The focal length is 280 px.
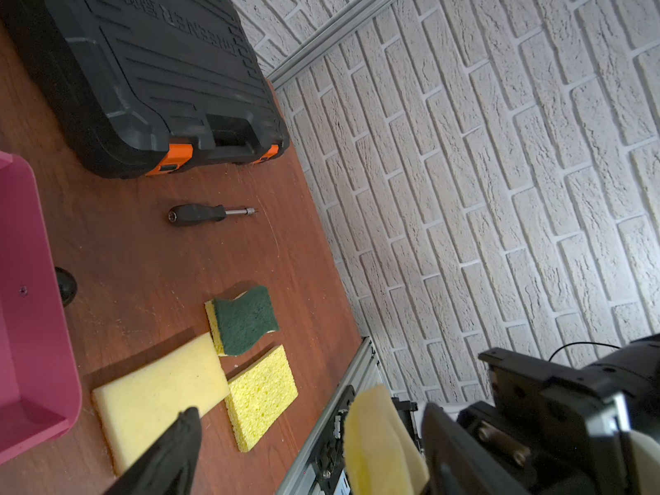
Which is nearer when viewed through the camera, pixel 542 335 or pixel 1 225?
pixel 1 225

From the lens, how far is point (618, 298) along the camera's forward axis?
22.97 inches

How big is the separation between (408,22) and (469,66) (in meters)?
0.171

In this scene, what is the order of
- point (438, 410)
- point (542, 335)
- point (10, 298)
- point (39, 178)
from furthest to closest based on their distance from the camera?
point (542, 335), point (39, 178), point (10, 298), point (438, 410)

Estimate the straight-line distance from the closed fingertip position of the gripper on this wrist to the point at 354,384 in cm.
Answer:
57.1

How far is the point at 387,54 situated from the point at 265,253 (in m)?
0.542

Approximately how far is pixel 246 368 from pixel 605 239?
70.7 centimetres

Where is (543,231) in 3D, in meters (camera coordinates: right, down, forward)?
(0.447, -0.031, 0.614)

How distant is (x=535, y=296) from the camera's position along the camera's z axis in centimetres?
63.4

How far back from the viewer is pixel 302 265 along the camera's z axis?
585 mm

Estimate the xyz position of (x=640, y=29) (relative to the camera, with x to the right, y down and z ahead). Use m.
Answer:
(0.539, -0.356, 0.532)

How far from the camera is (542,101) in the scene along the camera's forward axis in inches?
23.16

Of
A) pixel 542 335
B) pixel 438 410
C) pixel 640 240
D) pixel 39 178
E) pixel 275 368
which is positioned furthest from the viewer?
pixel 542 335

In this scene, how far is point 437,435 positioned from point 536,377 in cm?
9.6

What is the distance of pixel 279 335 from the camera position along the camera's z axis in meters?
0.450

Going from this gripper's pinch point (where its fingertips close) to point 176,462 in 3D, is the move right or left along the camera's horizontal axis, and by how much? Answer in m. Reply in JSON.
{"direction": "left", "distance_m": 0.036}

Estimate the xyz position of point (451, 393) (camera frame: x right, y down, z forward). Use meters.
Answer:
(0.311, 0.355, 0.728)

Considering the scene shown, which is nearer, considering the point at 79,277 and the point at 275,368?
the point at 79,277

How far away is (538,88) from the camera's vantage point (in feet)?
1.931

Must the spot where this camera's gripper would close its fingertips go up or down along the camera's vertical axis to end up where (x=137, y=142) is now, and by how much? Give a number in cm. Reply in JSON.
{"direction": "up", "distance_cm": 14.3}

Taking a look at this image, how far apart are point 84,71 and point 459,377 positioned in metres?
0.850

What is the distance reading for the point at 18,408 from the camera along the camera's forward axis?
0.164m

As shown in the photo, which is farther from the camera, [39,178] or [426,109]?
[426,109]

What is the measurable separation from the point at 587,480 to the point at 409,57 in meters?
0.743

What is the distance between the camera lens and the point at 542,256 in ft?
2.037

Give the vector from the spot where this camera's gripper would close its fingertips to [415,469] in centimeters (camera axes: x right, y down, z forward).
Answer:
(4.0, 3.2, 2.0)

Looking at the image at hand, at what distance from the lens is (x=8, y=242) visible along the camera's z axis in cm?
17.3
